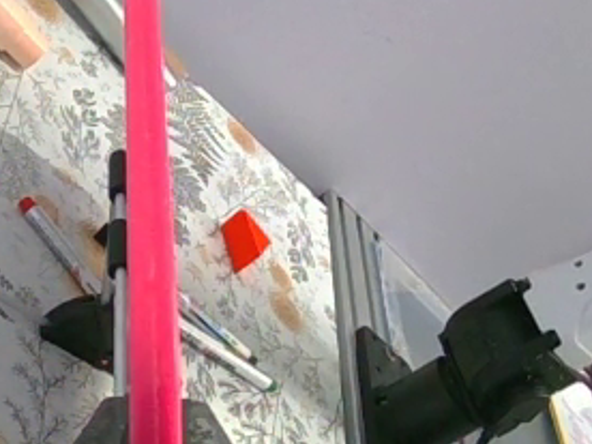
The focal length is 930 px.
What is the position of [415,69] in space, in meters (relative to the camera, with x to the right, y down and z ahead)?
(0.109, -0.143, 0.917)

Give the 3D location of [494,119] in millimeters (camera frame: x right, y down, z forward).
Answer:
(190, -98, 951)

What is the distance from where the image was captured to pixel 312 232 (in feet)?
2.876

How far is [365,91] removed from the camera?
0.926 meters

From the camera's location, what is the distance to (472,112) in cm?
94.6

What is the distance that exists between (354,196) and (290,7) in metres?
0.218

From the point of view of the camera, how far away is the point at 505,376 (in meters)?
0.661

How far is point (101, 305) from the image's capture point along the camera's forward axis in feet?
1.664

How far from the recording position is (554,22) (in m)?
0.899

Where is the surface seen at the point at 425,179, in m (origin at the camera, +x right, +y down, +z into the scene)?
(0.129, -0.042, 0.988)

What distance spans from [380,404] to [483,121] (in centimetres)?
35.1

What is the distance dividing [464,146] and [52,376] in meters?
0.608

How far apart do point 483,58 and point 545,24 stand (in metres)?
0.061

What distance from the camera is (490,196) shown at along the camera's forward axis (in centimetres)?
100.3

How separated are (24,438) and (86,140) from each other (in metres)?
0.271

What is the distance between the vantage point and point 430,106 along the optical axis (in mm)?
939

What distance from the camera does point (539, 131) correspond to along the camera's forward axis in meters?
0.961
